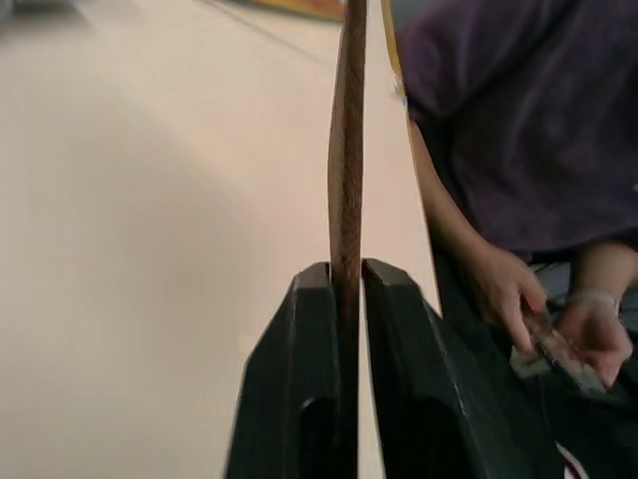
Prompt: The spot at (468, 290) — depth?
A) 2287 millimeters
B) 1094 millimeters
C) 523 millimeters
D) 250 millimeters
Response: C) 523 millimeters

Prompt: The spot at (594, 70) — depth?
A) 61 millimeters
B) 229 millimeters
C) 119 millimeters
D) 443 millimeters
Response: D) 443 millimeters

Prompt: The spot at (495, 89) — depth?
A) 497 millimeters
B) 243 millimeters
C) 1016 millimeters
D) 119 millimeters
Response: A) 497 millimeters

Prompt: The spot at (525, 84) — depth?
A) 1005 millimeters
B) 470 millimeters
C) 2148 millimeters
D) 4589 millimeters
Response: B) 470 millimeters

Prompt: The spot at (426, 315) — depth?
A) 20 millimeters
B) 133 millimeters
C) 70 millimeters
D) 37 millimeters
Response: C) 70 millimeters

